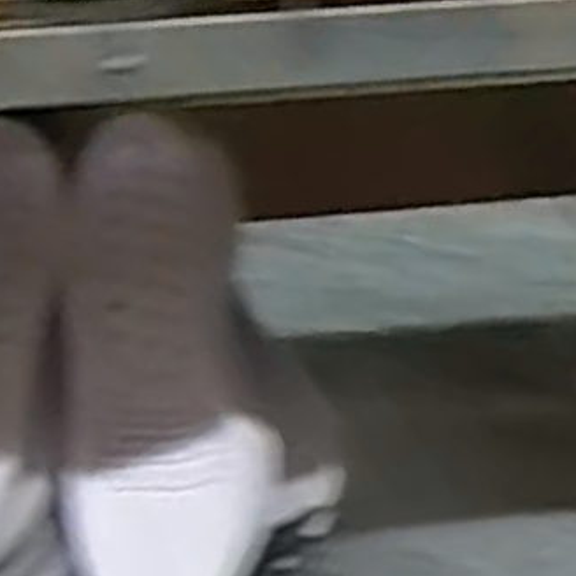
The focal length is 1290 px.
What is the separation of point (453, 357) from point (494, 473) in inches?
4.11

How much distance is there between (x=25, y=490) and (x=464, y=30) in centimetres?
37.8

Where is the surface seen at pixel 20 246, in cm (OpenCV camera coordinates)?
(-15.3, -2.4, 73.6)

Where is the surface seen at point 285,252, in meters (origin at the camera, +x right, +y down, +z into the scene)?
(-0.002, -0.032, 1.129)

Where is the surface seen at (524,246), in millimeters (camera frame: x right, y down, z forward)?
(212, -37, 1154)

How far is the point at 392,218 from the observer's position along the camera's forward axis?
3.982 feet

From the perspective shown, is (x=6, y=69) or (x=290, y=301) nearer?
(x=6, y=69)

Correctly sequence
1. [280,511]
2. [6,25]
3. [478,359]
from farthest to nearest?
[478,359] > [280,511] > [6,25]

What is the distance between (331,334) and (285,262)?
9.5cm

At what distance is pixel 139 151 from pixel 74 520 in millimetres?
214

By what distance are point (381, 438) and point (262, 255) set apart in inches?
7.28

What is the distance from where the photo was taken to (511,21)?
455mm

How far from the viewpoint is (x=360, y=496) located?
42.93 inches

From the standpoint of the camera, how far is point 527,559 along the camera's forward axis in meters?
0.77

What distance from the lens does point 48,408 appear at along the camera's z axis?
2.346ft

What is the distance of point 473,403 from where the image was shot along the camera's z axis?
107.0cm

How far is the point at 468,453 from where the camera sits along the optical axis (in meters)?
1.08

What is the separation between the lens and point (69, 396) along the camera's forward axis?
0.72 meters

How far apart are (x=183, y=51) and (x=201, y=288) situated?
31.2 cm

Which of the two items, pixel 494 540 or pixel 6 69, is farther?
pixel 494 540

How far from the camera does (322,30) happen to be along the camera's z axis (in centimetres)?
45.1

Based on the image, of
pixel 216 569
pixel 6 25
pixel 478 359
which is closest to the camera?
pixel 6 25

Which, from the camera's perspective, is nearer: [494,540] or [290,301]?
[494,540]
